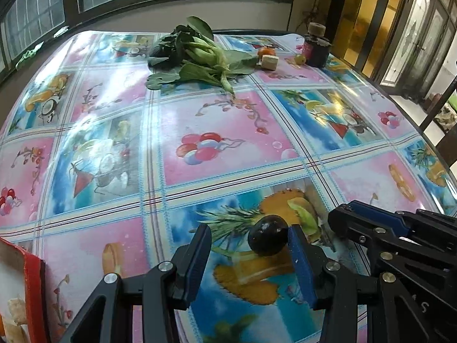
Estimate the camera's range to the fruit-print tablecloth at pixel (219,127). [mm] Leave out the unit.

200

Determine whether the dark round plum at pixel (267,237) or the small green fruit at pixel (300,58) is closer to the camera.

dark round plum

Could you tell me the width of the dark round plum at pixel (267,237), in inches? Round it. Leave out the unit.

1

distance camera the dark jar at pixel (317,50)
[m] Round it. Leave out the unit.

0.31

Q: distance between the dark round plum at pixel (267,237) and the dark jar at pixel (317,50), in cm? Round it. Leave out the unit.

36

